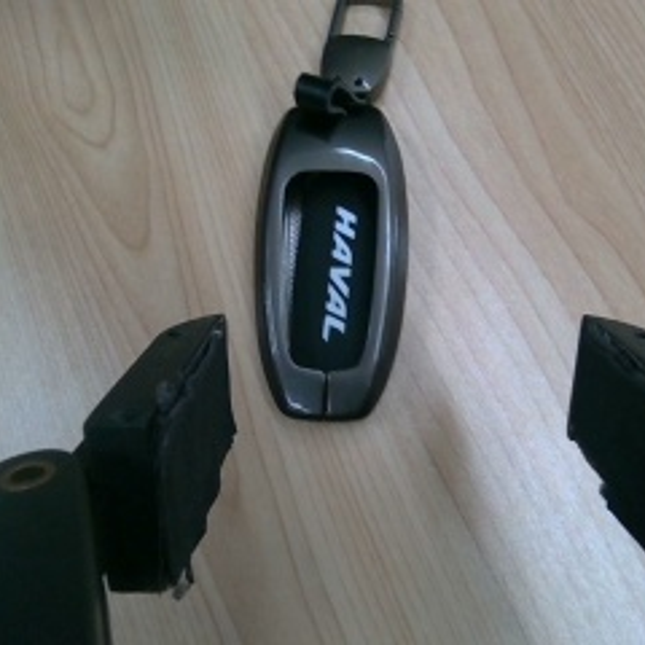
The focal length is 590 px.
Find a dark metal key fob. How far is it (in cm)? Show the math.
Location: (334, 194)
Edges: (259, 209), (404, 209)
Apparent size = 404 - 259 = 145 px
True size ~ 3.9 cm
Distance = focal length * true size / apparent size = 590 * 3.9 / 145 = 15.9 cm
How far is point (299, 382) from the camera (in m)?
0.15
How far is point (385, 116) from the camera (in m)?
0.17
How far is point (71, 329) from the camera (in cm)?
16.9
